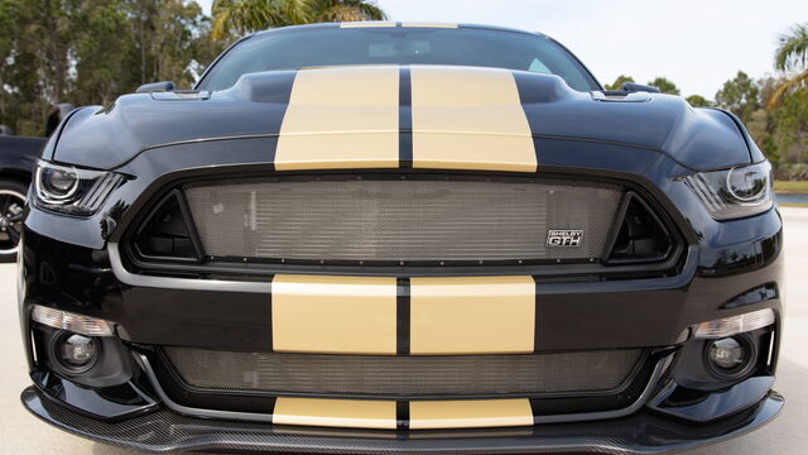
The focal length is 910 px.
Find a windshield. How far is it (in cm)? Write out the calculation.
Pixel: (398, 53)
Opposite edges: (205, 76), (568, 53)
Apparent span = sqrt((568 - 205)**2 + (76 - 53)**2) = 364 px
Real span ~ 134.6 cm
Depth = focal length * real span / apparent span = 910 * 134.6 / 364 = 336.5 cm
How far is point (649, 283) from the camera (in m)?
1.996
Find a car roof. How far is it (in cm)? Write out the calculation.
Pixel: (397, 23)
Opposite edges: (250, 33), (546, 36)
Apparent span = sqrt((546 - 250)**2 + (36 - 33)**2) = 296 px
Real span ~ 117.1 cm
Depth = focal length * real span / apparent span = 910 * 117.1 / 296 = 360.0 cm
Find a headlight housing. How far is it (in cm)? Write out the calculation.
Pixel: (72, 188)
Opposite edges: (34, 185), (116, 187)
Apparent span = sqrt((116 - 34)**2 + (187 - 185)**2) = 82 px
Real span ~ 18.9 cm
Depth = focal length * real span / apparent span = 910 * 18.9 / 82 = 209.7 cm
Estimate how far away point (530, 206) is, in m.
2.053
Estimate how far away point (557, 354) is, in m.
2.029
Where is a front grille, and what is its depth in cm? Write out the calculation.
Pixel: (404, 374)
Opposite edges: (177, 370), (631, 370)
Apparent span = 631 - 177 = 454 px
Real span ~ 101.4 cm
Depth = focal length * real span / apparent span = 910 * 101.4 / 454 = 203.2 cm
